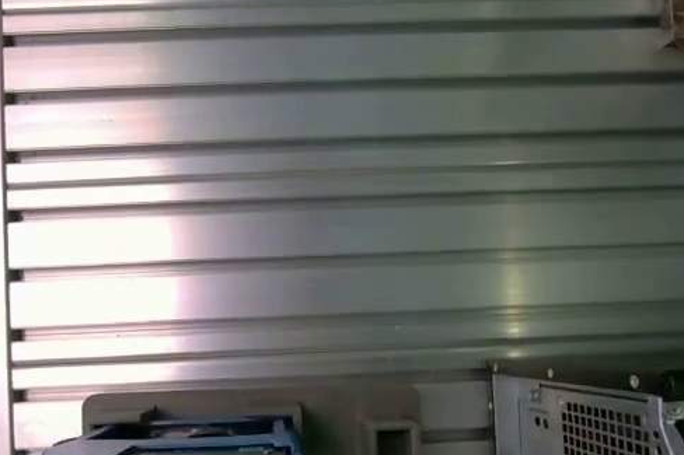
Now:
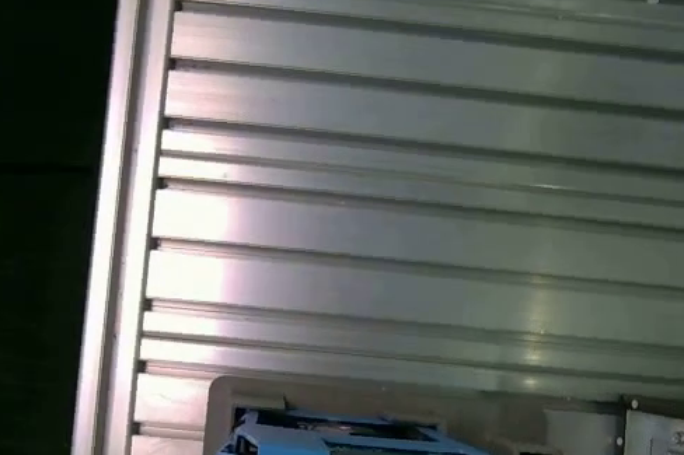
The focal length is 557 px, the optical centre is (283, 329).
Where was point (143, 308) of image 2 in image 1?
[11, 339]
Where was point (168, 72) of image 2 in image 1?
[6, 106]
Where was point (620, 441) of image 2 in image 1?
[491, 405]
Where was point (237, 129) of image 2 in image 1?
[82, 153]
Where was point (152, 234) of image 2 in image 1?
[9, 266]
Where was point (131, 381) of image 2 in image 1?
[7, 411]
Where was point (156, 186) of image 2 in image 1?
[8, 220]
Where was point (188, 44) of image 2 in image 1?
[22, 77]
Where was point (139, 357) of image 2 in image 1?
[13, 387]
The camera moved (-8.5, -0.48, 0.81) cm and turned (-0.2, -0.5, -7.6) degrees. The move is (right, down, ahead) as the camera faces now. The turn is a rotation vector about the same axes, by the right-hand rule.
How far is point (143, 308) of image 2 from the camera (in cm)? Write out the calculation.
In image 1: (11, 339)
Lens distortion: small
Corrected for the turn = (11, 339) rotated by (0.2, 0.5, 7.6) degrees = (18, 301)
Shift in x = 18 − 143 = -125 px
Pixels from centre = 18 − 283 = -265 px
Depth = (focal length × move right − pixels from centre × move ahead) / shift = (557 × (-8.5) − (-265) × 0.81) / (-125) = (-4734.5 − (-214.65)) / (-125) = -4519.85 / (-125) = 36.2 cm
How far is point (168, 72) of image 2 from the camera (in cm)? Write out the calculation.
In image 1: (6, 106)
Lens distortion: small
Corrected for the turn = (6, 106) rotated by (0.2, 0.5, 7.6) degrees = (44, 70)
Shift in x = 44 − 168 = -124 px
Pixels from centre = 44 − 283 = -239 px
Depth = (focal length × move right − pixels from centre × move ahead) / shift = (557 × (-8.5) − (-239) × 0.81) / (-124) = (-4734.5 − (-193.59)) / (-124) = -4540.91 / (-124) = 36.6 cm
